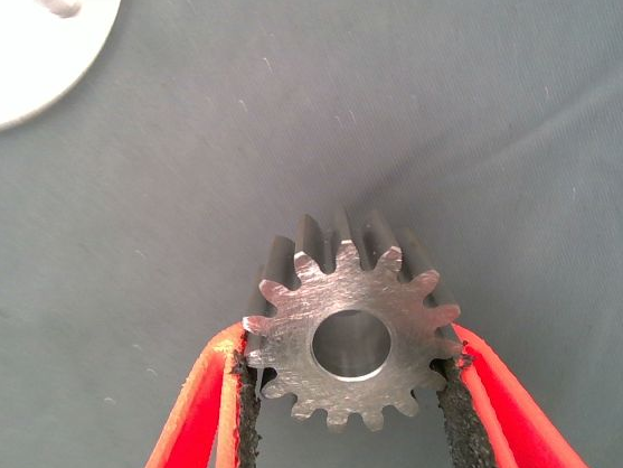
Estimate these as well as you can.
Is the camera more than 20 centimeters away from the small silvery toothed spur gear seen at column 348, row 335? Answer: no
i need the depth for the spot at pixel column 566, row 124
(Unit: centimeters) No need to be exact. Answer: 16 centimeters
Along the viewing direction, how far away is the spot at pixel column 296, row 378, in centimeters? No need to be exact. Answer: 8 centimeters
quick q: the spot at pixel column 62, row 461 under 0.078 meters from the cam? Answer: no
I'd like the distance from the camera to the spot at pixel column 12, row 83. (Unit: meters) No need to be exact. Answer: 0.14 meters
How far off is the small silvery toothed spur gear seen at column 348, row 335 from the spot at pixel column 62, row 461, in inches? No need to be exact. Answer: 7 inches
